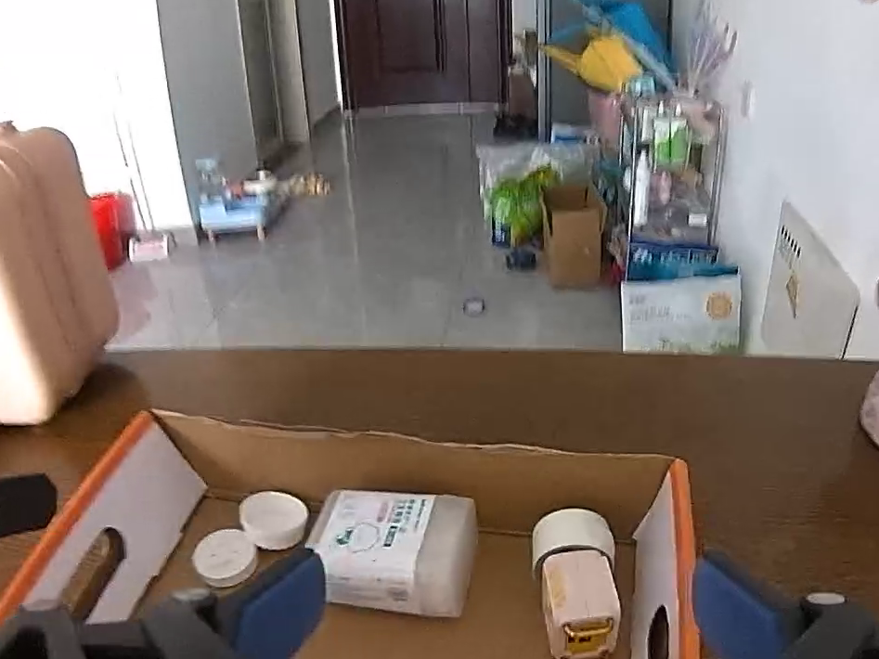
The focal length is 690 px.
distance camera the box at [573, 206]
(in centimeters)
231 centimeters.

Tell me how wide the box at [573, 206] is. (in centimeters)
19 centimeters.

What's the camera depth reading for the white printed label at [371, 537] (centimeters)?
35 centimeters.

